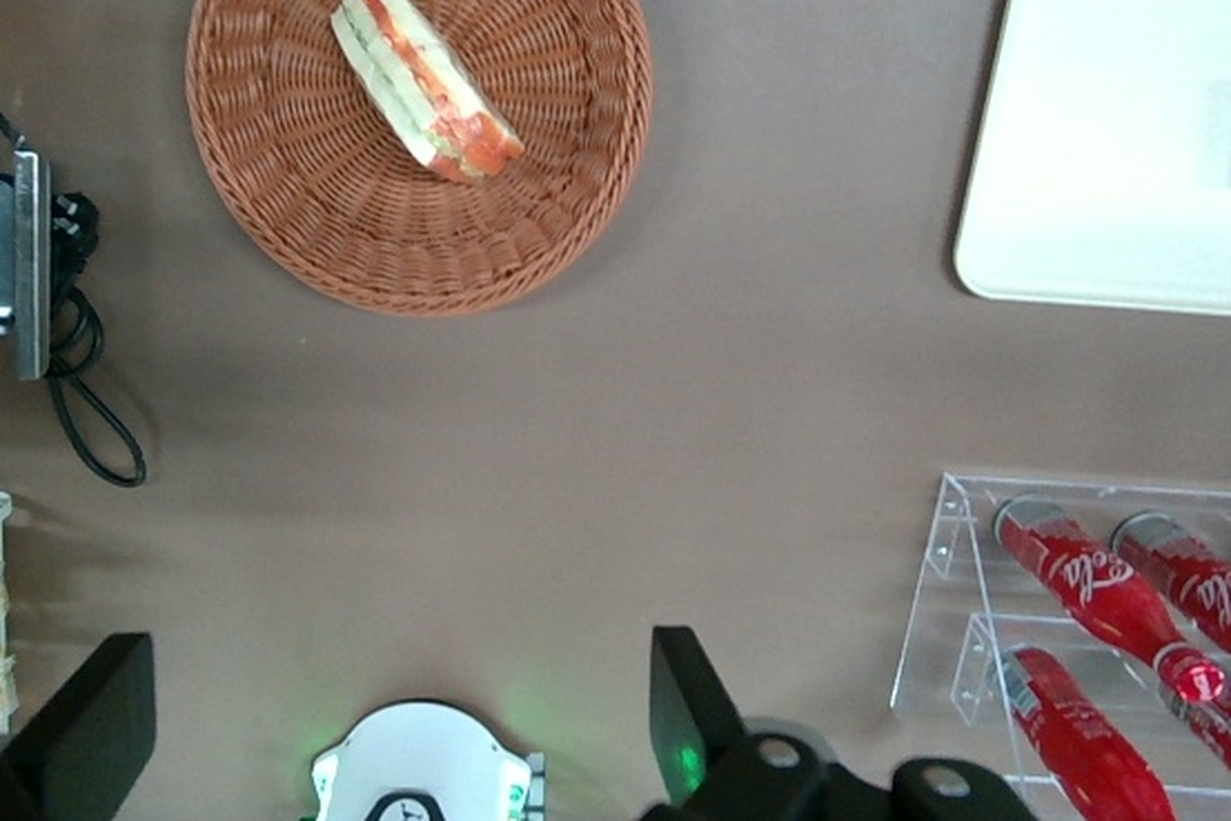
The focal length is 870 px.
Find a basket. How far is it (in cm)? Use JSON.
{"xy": [277, 181], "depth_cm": 58.8}
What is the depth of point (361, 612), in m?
0.703
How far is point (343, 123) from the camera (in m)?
0.596
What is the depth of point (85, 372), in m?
0.653
